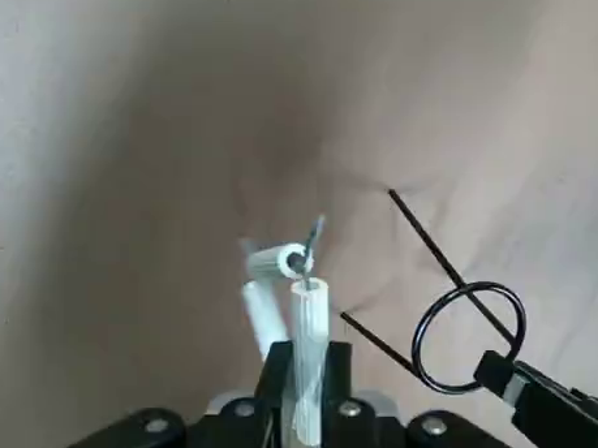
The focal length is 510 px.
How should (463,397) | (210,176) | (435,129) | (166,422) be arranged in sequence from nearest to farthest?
(166,422), (210,176), (435,129), (463,397)

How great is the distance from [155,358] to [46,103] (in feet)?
0.683

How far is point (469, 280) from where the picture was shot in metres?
0.460

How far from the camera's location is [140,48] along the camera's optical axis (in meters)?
0.335

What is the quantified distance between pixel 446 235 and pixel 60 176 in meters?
0.304

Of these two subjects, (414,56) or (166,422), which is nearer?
(166,422)

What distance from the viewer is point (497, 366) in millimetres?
314

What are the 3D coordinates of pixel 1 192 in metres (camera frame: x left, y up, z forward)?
(0.196, 0.022, 0.349)

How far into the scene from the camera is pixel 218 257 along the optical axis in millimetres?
398

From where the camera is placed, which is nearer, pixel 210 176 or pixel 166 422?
pixel 166 422

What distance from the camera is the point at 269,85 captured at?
0.360 meters

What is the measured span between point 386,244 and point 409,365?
0.362ft

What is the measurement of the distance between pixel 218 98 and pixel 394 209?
16.6 centimetres

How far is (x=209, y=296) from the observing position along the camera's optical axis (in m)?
0.408

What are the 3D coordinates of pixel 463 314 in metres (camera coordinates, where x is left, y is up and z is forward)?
(-0.156, -0.086, 0.471)

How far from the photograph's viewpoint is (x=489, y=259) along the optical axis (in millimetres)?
456

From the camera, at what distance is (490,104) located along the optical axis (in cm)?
40.3

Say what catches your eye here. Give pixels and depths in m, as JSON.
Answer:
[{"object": "clay triangle", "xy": [309, 336], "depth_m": 0.148}]
